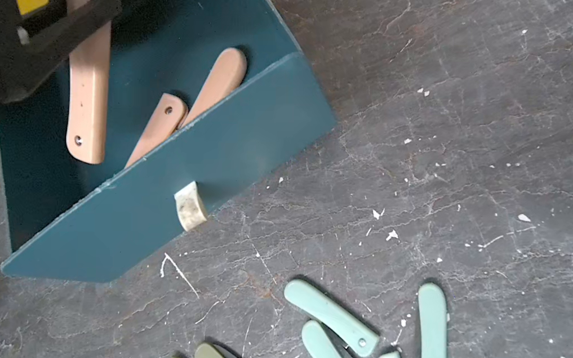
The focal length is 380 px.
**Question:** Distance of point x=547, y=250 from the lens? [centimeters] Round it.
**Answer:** 29

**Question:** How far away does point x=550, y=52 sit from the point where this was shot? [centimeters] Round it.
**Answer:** 34

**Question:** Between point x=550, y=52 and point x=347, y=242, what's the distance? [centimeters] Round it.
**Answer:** 26

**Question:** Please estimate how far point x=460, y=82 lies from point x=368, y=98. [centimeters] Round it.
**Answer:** 9

